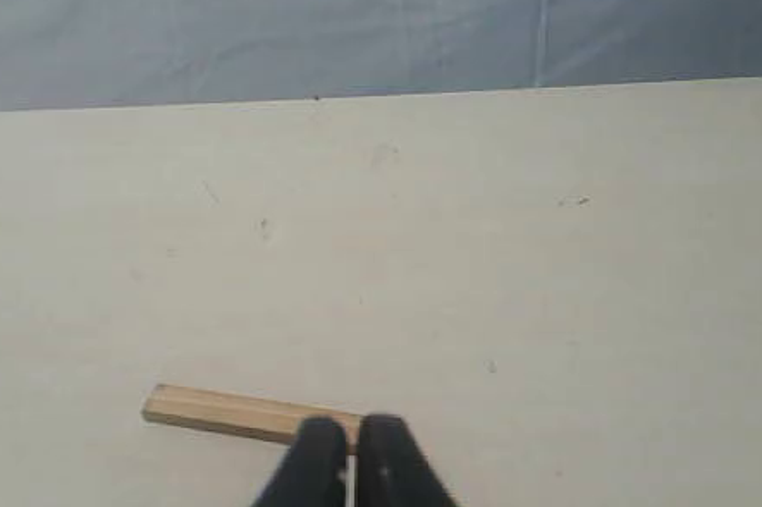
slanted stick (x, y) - (243, 416)
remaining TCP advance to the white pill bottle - Not visible
